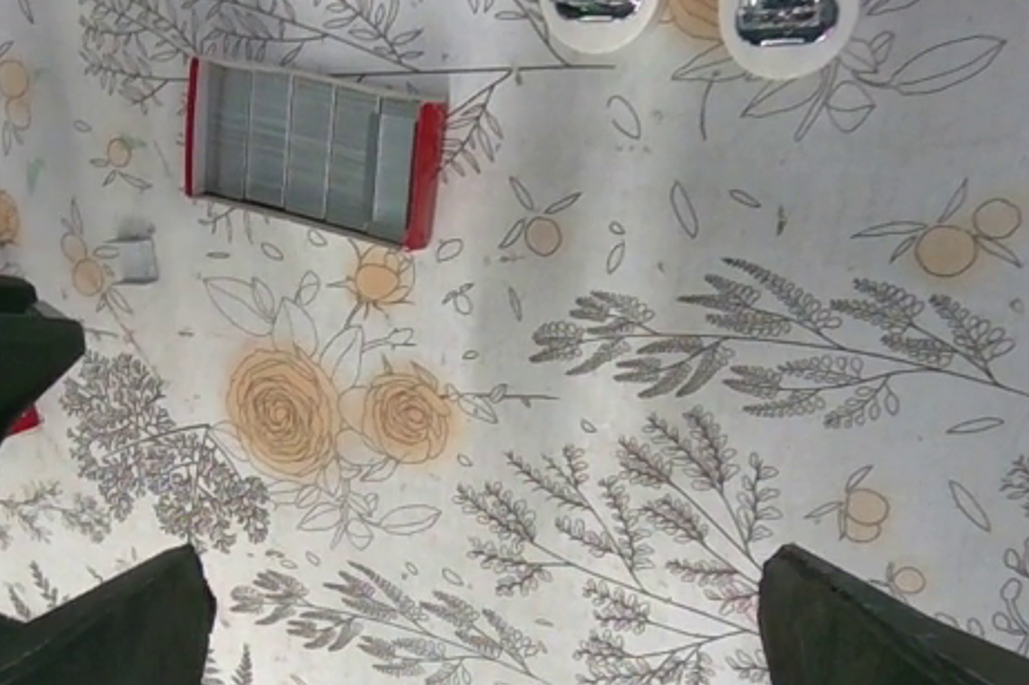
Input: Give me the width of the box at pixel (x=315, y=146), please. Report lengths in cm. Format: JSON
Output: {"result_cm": 3.6}
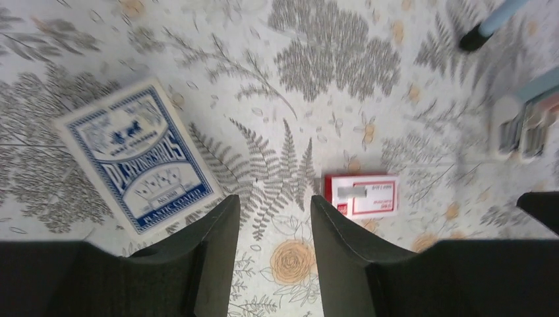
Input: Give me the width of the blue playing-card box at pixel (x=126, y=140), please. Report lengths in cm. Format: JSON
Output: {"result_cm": 6.4}
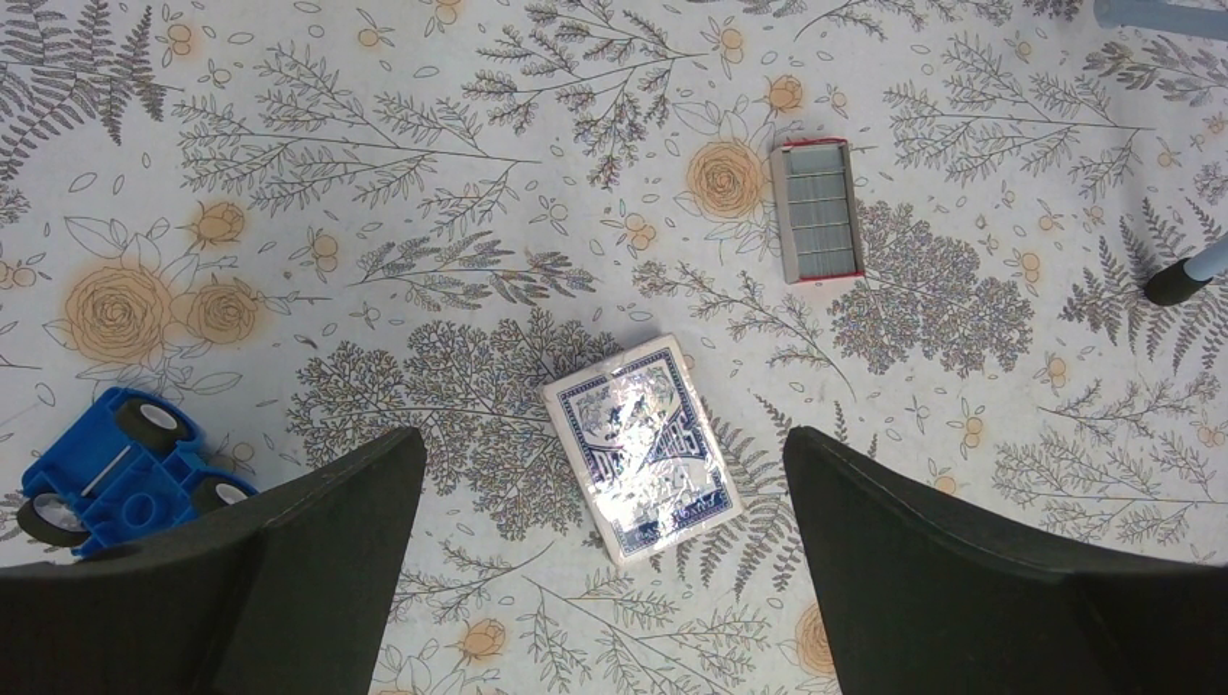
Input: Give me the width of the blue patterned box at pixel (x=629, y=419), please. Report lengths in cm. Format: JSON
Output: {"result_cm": 6.4}
